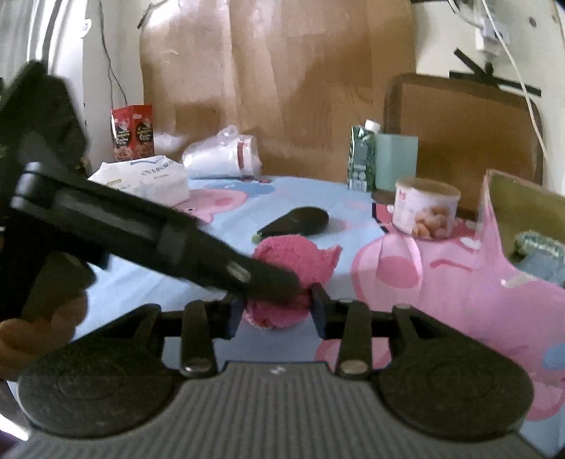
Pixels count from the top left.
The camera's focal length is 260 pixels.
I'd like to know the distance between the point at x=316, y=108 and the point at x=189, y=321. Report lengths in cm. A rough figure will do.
53
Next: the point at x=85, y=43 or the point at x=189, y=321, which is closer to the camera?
point at x=189, y=321
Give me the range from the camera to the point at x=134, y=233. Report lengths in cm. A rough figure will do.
7
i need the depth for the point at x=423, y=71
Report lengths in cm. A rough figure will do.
39
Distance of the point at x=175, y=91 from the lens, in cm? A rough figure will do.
63
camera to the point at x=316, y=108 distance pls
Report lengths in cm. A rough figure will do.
51
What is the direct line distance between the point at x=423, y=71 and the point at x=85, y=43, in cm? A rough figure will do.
97
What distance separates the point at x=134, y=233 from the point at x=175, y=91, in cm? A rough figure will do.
72
